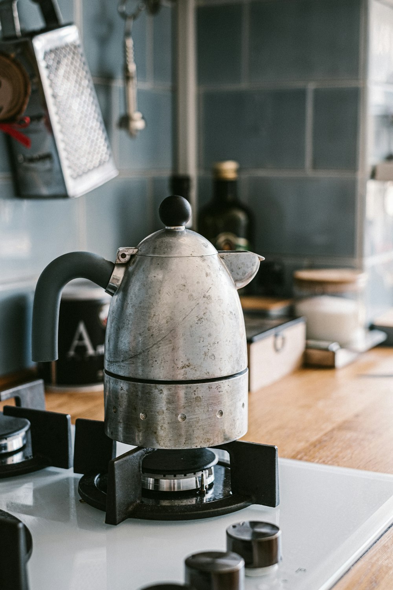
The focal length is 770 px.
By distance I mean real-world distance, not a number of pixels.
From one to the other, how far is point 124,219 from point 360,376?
55 cm

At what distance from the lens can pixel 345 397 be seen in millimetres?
1162

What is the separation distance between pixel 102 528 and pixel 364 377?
76 centimetres

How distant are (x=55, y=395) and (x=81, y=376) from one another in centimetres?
5

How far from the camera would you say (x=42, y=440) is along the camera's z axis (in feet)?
2.64

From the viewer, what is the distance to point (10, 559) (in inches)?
19.9

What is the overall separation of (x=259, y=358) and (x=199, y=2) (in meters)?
0.83

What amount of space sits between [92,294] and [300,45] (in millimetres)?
714

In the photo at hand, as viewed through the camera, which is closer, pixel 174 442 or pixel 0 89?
pixel 174 442

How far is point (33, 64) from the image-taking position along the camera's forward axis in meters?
1.10

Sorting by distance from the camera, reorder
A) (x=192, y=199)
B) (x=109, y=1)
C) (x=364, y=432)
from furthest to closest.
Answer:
(x=192, y=199), (x=109, y=1), (x=364, y=432)

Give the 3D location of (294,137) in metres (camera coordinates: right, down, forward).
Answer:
(0.20, -0.32, 1.56)

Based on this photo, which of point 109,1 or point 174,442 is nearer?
point 174,442

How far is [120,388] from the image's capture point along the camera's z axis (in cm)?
68

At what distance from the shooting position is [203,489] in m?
0.69

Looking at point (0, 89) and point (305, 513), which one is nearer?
point (305, 513)

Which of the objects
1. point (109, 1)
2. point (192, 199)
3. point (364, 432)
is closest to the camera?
point (364, 432)

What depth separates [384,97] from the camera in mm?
1562

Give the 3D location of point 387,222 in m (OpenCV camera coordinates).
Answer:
(0.41, -0.15, 1.64)

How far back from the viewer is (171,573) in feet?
1.82

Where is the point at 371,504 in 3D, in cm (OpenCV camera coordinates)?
(16, 19, 69)

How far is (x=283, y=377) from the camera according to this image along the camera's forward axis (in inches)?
51.3

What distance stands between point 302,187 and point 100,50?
48 cm
